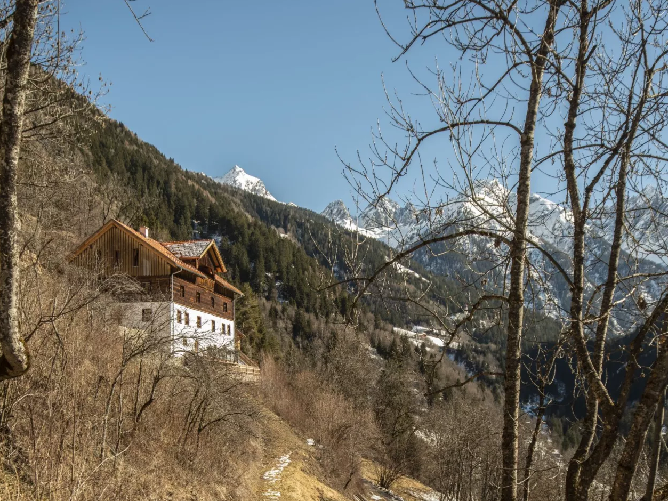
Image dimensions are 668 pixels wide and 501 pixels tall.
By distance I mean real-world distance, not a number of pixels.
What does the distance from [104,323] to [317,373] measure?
29.3m

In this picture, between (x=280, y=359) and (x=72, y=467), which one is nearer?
(x=72, y=467)

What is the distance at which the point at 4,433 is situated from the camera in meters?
4.56

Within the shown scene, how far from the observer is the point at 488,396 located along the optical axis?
3139 inches

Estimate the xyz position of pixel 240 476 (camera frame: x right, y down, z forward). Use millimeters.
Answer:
(-2491, 6042, 13904)

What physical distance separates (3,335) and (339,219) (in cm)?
302

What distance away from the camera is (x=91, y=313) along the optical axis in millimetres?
12209

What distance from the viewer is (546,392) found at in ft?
22.5

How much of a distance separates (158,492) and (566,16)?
929 centimetres

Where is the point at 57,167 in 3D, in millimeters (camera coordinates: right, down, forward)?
(-10480, -3168, 19362)

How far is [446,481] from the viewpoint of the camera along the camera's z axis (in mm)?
30099

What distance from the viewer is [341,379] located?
39.7 m

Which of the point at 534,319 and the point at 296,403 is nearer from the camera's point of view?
the point at 534,319

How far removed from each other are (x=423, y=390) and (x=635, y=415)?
8.51 feet

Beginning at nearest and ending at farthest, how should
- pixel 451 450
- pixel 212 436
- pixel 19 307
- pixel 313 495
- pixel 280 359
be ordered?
1. pixel 19 307
2. pixel 212 436
3. pixel 313 495
4. pixel 451 450
5. pixel 280 359

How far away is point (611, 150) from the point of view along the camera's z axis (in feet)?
11.0

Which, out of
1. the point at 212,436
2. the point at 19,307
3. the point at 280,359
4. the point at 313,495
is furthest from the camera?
the point at 280,359

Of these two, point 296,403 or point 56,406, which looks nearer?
point 56,406

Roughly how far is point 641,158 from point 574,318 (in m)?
1.31

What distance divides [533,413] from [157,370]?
8.67 meters

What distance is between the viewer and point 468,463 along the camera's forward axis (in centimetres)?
3166

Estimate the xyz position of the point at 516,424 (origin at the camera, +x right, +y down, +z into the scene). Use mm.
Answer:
(1644, 1561, 4652)

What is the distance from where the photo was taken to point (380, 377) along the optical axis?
41041 mm
